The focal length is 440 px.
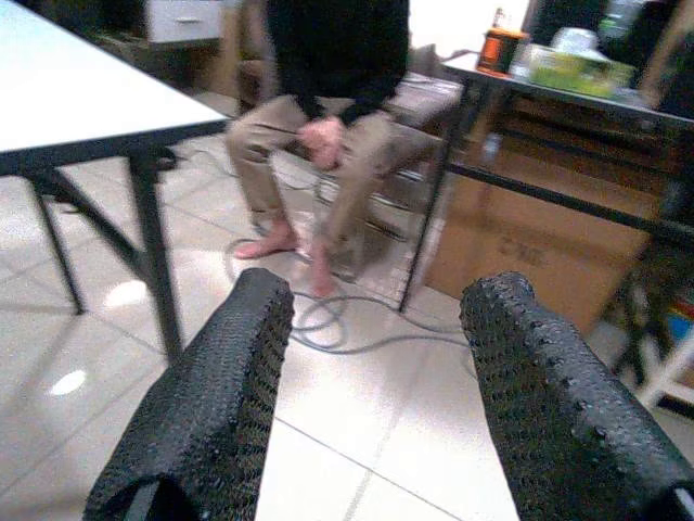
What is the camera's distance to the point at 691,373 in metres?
1.076

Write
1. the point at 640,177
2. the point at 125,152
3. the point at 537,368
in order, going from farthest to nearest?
the point at 640,177 > the point at 125,152 > the point at 537,368

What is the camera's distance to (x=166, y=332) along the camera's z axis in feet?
1.978

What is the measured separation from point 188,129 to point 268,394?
43.5cm

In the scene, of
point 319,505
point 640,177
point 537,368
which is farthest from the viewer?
point 640,177

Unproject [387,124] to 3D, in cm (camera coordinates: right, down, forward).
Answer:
(11.0, -35.4, 118.5)

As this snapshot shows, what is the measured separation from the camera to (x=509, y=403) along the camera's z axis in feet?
0.256

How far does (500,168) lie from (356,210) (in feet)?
1.256

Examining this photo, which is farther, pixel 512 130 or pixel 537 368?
pixel 512 130

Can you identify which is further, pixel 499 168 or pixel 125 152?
pixel 499 168

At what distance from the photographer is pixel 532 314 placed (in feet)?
0.261

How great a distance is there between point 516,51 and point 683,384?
89.9 centimetres

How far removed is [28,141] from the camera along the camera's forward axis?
1.193 ft

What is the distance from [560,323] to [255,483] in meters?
0.058

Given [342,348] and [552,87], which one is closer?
[552,87]

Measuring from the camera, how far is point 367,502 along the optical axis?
857 millimetres

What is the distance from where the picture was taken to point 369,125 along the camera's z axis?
3.837 feet

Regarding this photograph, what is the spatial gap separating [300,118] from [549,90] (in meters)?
0.649

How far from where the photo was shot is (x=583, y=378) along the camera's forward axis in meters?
0.063

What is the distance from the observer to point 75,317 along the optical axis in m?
1.108

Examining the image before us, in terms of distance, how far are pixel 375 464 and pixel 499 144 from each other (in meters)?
0.791

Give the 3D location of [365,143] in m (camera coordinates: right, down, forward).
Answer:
(0.049, -0.287, 1.132)

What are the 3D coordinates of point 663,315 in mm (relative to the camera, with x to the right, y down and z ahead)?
(721, 137, 992)
